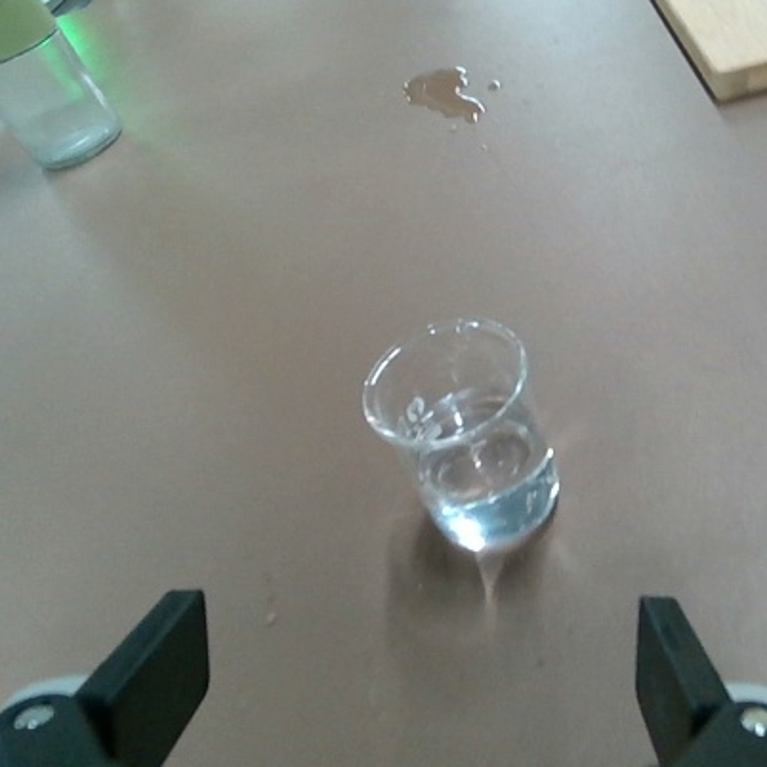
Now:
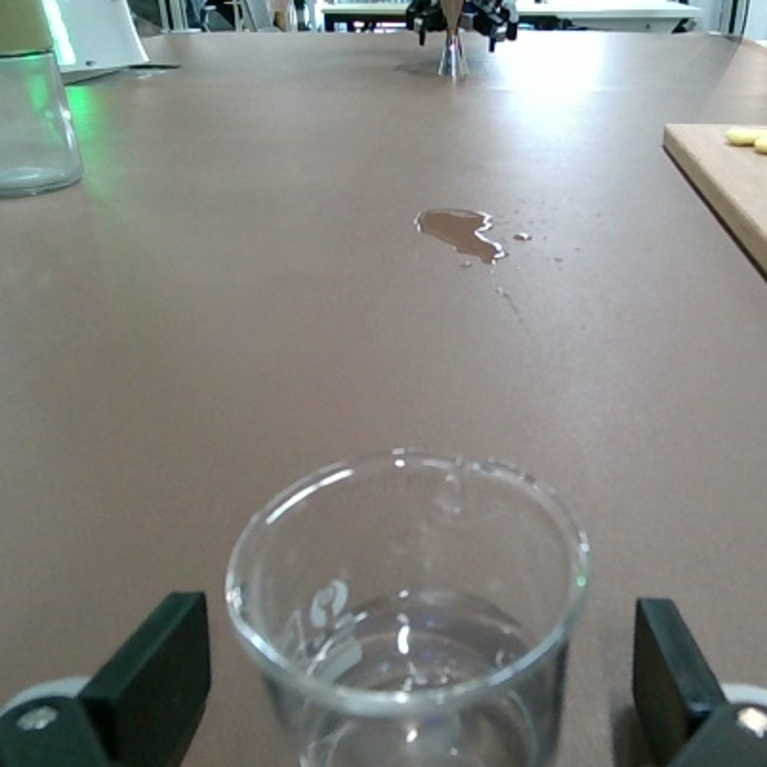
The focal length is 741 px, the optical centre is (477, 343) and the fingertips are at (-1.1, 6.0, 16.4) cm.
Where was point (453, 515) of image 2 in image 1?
[463, 350]
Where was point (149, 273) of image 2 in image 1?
[218, 206]
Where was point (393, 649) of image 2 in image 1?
[455, 423]
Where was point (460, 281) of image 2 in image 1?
[452, 146]
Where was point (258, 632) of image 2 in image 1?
[388, 429]
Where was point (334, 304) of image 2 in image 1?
[363, 195]
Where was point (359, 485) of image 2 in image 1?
[412, 350]
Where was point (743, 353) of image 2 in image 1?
[676, 157]
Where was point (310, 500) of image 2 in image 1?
[388, 367]
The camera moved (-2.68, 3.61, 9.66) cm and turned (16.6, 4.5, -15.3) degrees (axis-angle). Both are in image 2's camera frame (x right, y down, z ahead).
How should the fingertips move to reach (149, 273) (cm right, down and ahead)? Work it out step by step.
In image 1: (218, 206)
Lens distortion: small
With the camera's turn undone = (218, 206) rotated by (-16.6, -4.5, 15.3) degrees = (176, 348)
Parallax in y = 348 − 273 = 75 px
Pixels from centre = 348 − 343 = 5 px
Depth = (focal length × move down − pixels from centre × move ahead) ÷ parallax = (741 × 3.61 − 5 × 9.66) ÷ 75 = (2675.01 − 48.3) ÷ 75 = 2626.71 ÷ 75 = 35.0 cm
Right of the camera ≈ -15.7 cm
Down from the camera ≈ -3.3 cm
From the fingertips = (right, down, depth) − fingertips = (-15.7, -3.3, 35.0) − (-1.1, 6.0, 16.4) = (-14.6, -9.3, 18.6) cm
Is that point where the fingertips would close? no
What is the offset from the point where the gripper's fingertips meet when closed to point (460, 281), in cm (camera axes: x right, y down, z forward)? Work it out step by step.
In image 1: (452, 146)
Lens distortion: small
With the camera's turn undone = (452, 146) rotated by (-16.6, -4.5, 15.3) degrees = (419, 355)
Parallax in y = 355 − 281 = 74 px
Pixels from centre = 355 − 343 = 12 px
Depth = (focal length × move down − pixels from centre × move ahead) ÷ parallax = (741 × 3.61 − 12 × 9.66) ÷ 74 = (2675.01 − 115.92) ÷ 74 = 2559.09 ÷ 74 = 34.6 cm
Right of the camera = (x − centre x) × depth ÷ focal length = (460 − 477) × 34.6 ÷ 741 = -0.8 cm
Down from the camera = (y − centre y) × depth ÷ focal length = (281 − 343) × 34.6 ÷ 741 = -2.9 cm
From the fingertips = (right, down, depth) − fingertips = (-0.8, -2.9, 34.6) − (-1.1, 6.0, 16.4) = (0.3, -8.9, 18.2) cm
Is that point where the fingertips would close? no
